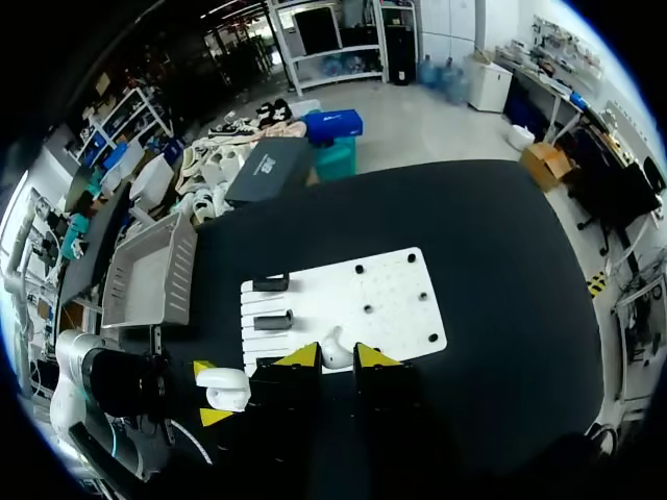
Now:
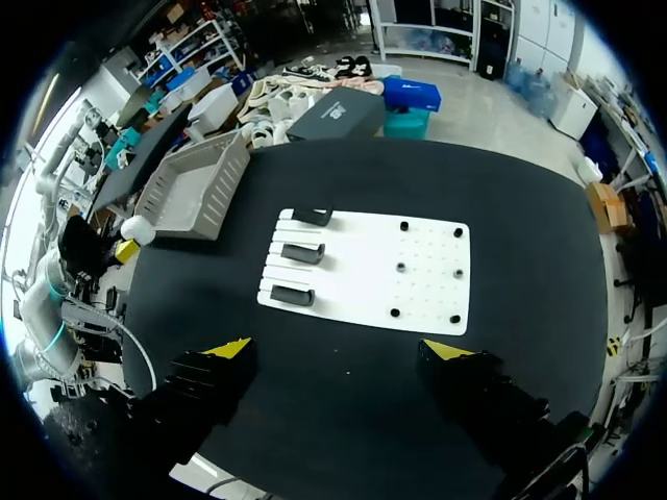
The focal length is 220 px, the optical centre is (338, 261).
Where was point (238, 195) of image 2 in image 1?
[195, 275]
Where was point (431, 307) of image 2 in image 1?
[408, 335]
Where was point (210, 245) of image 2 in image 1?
[183, 330]
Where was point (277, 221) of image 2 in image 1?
[240, 295]
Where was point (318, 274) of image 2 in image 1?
[294, 337]
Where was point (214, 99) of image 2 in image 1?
[150, 174]
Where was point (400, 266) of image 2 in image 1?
[367, 307]
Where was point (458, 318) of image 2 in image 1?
[435, 336]
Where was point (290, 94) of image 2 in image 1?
[219, 156]
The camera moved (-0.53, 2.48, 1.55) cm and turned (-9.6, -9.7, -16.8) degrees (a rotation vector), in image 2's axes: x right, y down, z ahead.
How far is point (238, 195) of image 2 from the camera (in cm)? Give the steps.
Same point in image 1: (195, 275)
Lens distortion: too large to triangulate
Depth ≈ 41.0 cm
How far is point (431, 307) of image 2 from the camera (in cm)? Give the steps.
Same point in image 1: (408, 335)
Lens distortion: too large to triangulate
Depth ≈ 26.1 cm
